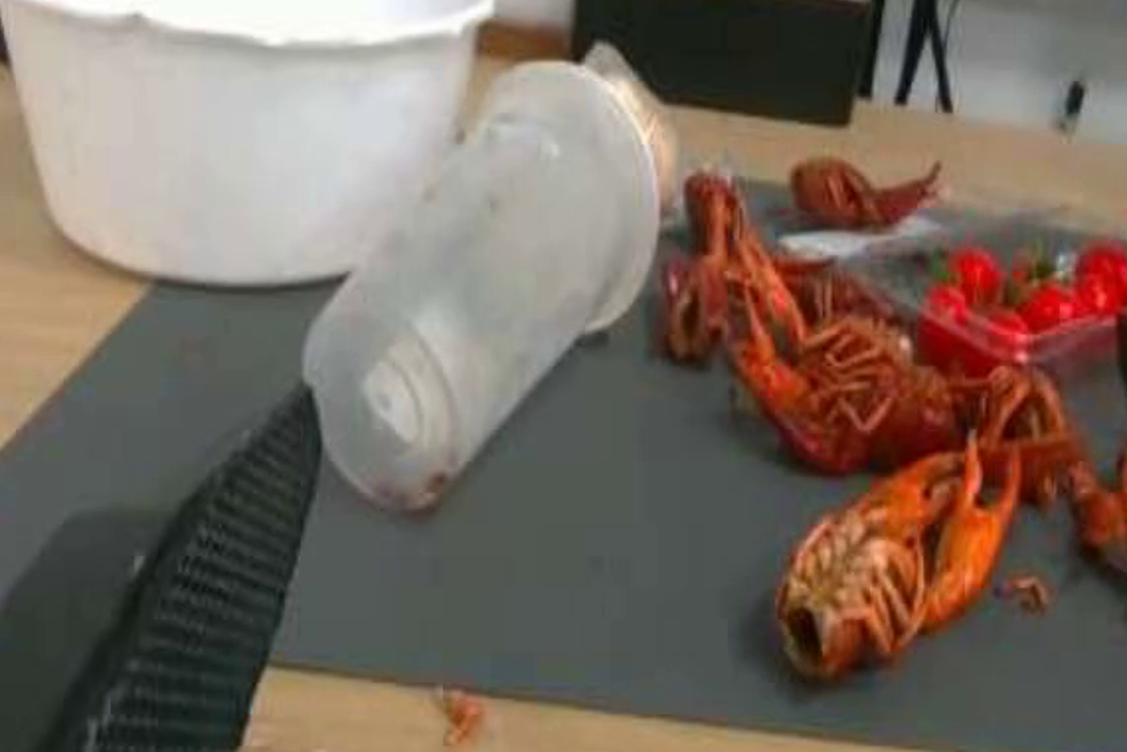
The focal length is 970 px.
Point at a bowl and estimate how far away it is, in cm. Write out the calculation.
Pixel: (240, 82)
Opposite edges: (18, 91), (459, 108)
Size in the image = √((459 - 18)² + (108 - 91)²) = 441 px
Real size ≈ 18.2 cm
Distance = focal length × real size / size in the image = 970 × 18.2 / 441 = 40.0 cm
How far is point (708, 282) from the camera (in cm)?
42.2
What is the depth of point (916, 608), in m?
0.282
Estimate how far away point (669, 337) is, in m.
0.416
